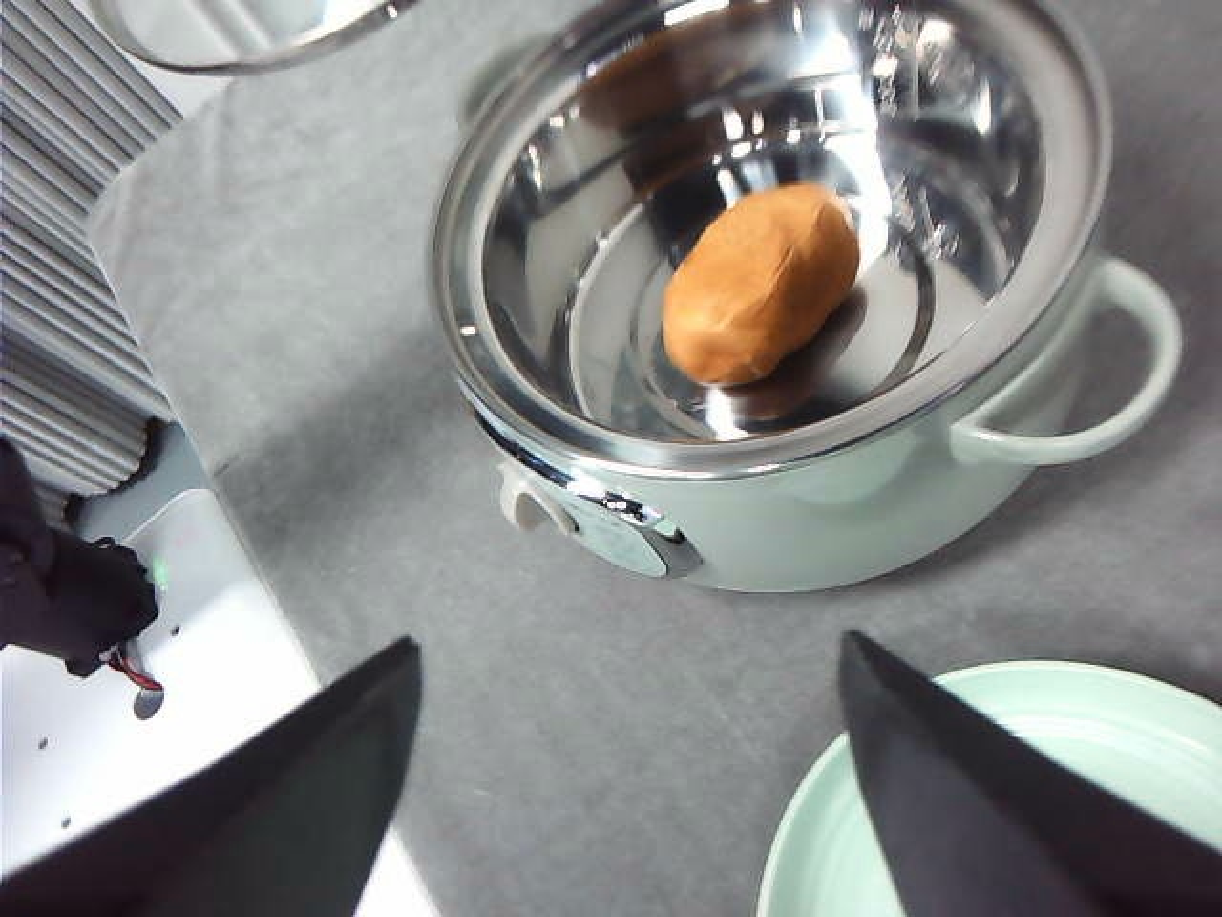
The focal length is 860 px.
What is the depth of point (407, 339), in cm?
51.1
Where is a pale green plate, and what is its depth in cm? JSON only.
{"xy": [1135, 734], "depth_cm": 30.1}
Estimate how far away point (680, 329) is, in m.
0.337
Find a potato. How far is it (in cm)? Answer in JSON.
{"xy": [770, 268], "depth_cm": 32.5}
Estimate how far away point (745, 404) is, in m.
0.375
